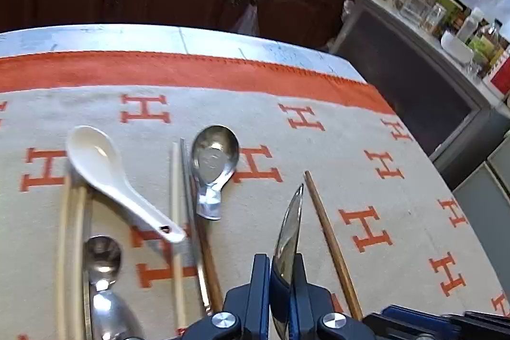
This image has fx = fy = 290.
If I poke the right side of the big steel spoon at (214, 162), as seen in the image, does it move closer to the smaller steel spoon at (104, 286)? Answer: Yes
Measured horizontally, which is nearer the left border of the photo: the white spoon at (116, 176) or the big steel spoon at (214, 162)? Answer: The white spoon
Which would a lidar pulse from the camera bounce back from later: the big steel spoon at (214, 162) or the smaller steel spoon at (104, 286)? Answer: The big steel spoon
If this photo were cut into a left photo and a right photo, which one, left or right, would the white spoon at (116, 176) mostly fit into? Answer: Left
If you read the image row by row starting at the bottom edge, which of the white spoon at (116, 176) or the smaller steel spoon at (104, 286) comes up first? Answer: The smaller steel spoon
